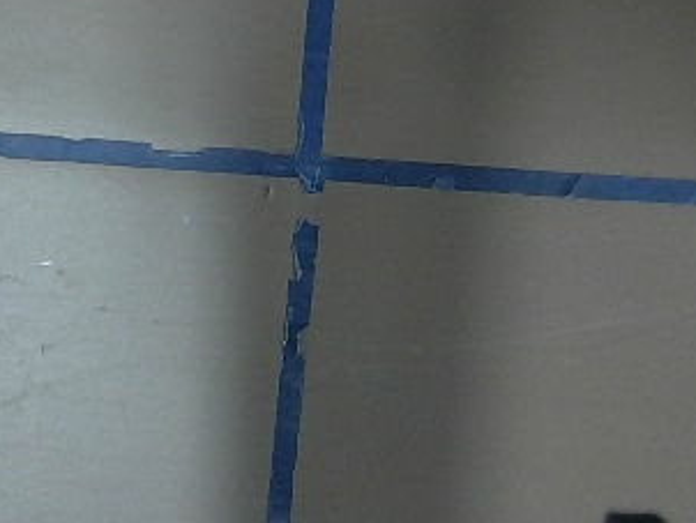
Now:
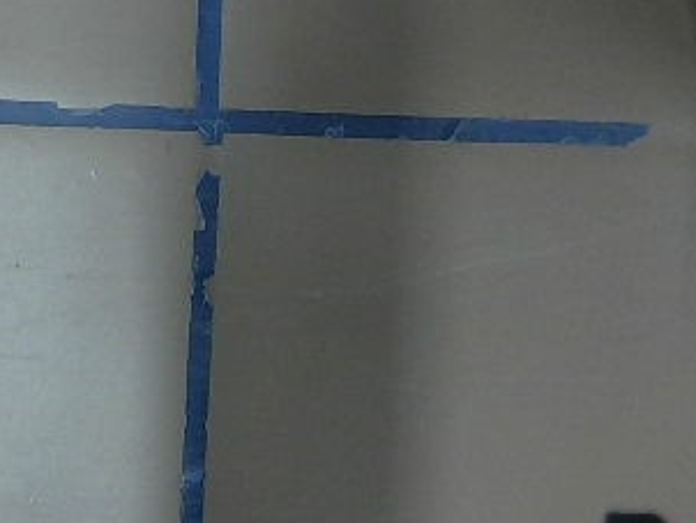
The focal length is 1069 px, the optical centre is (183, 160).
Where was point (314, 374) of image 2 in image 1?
[408, 431]
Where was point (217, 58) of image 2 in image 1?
[322, 103]
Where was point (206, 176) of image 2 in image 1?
[304, 224]
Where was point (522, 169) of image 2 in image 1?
[642, 229]
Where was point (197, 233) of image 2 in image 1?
[292, 283]
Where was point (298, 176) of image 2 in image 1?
[402, 228]
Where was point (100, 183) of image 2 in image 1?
[192, 228]
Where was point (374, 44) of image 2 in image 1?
[491, 93]
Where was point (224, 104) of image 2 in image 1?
[327, 151]
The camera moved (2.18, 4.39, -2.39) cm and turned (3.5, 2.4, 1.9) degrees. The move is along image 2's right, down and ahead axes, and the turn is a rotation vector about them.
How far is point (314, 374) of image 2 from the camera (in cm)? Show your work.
Match in image 1: (408, 431)
Lens distortion: small
Corrected for the turn = (408, 431) rotated by (-3.5, -2.4, -1.9) degrees = (375, 492)
Disparity in y = 492 − 374 = 118 px
Pixels from centre = 492 − 160 = 332 px
Depth = (focal length × move down − pixels from centre × move ahead) / disparity = (1069 × 4.39 − 332 × (-2.39)) / 118 = (4692.91 − (-793.48)) / 118 = 5486.39 / 118 = 46.5 cm
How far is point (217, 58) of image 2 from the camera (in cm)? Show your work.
Match in image 1: (322, 103)
Lens distortion: small
Corrected for the turn = (322, 103) rotated by (-3.5, -2.4, -1.9) degrees = (276, 165)
Disparity in y = 165 − 58 = 107 px
Pixels from centre = 165 − 160 = 5 px
Depth = (focal length × move down − pixels from centre × move ahead) / disparity = (1069 × 4.39 − 5 × (-2.39)) / 107 = (4692.91 − (-11.95)) / 107 = 4704.86 / 107 = 44.0 cm
